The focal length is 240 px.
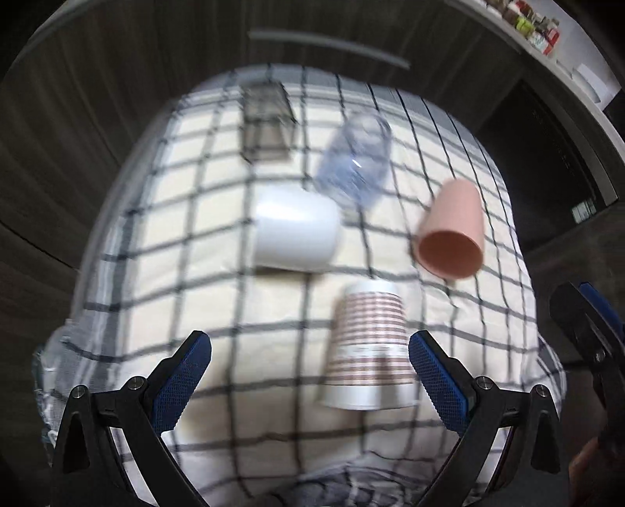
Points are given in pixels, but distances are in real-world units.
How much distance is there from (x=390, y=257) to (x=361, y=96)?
0.30 metres

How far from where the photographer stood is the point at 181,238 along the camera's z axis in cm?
21.3

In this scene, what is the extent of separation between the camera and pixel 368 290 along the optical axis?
0.574 feet

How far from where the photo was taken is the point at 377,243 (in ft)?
0.81

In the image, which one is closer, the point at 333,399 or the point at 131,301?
the point at 333,399

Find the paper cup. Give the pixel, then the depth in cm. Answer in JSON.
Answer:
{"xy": [369, 347], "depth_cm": 15.1}

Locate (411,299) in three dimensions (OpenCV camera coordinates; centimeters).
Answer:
(10.4, 3.6, 22.9)

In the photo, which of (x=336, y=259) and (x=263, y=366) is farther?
(x=336, y=259)

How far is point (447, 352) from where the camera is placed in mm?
217

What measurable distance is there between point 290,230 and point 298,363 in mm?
112

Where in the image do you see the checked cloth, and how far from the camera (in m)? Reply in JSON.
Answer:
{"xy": [219, 312], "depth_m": 0.198}

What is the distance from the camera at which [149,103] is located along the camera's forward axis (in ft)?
2.12

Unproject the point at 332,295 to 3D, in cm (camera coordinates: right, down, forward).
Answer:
(2.1, 2.8, 21.9)

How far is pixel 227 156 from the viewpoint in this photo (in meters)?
0.25

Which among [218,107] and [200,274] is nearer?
[200,274]

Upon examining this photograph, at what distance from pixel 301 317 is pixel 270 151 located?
0.19 m

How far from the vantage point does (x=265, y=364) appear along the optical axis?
19.0cm

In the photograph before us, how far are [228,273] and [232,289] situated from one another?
0.01 m

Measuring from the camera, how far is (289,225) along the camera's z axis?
166 millimetres
